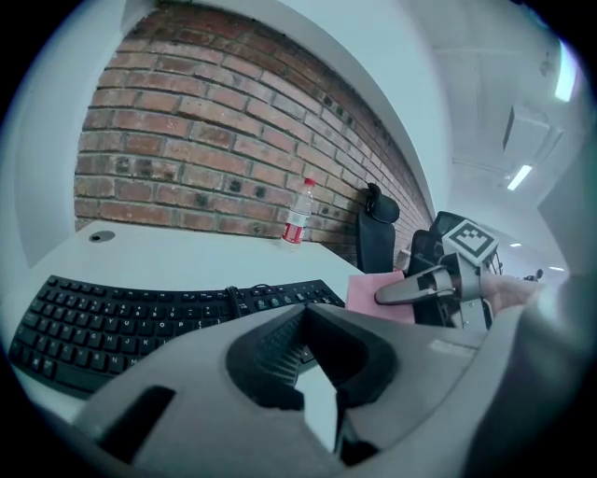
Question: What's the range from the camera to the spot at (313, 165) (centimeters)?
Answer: 48.7

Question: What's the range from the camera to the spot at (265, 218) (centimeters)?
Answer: 46.5

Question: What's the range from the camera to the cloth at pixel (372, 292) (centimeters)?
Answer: 19.6

